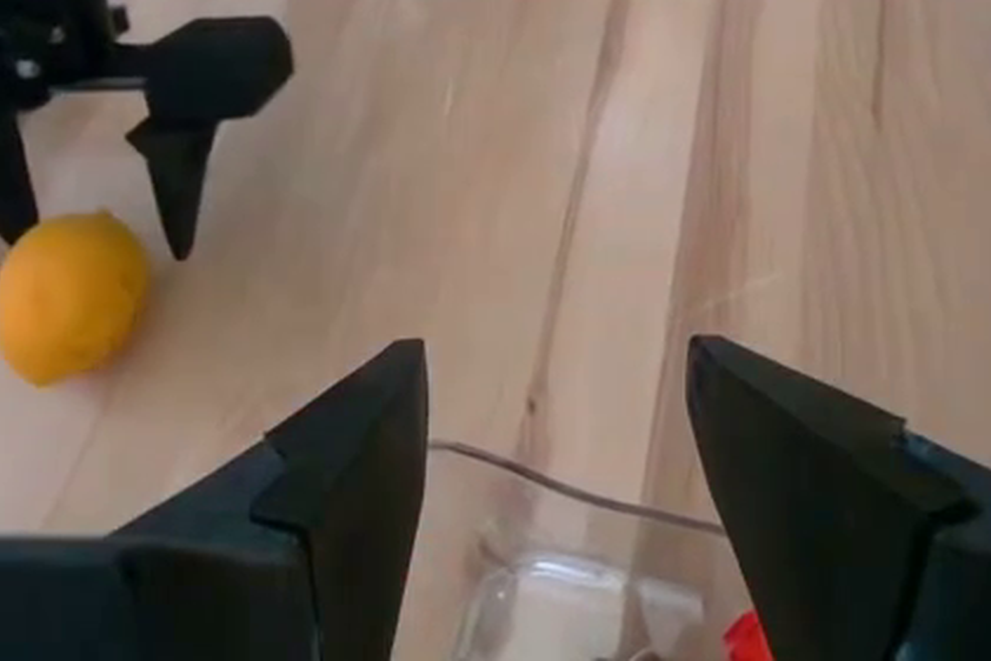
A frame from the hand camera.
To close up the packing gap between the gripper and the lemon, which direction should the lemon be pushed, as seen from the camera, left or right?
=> Right
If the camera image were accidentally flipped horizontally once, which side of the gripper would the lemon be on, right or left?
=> Right
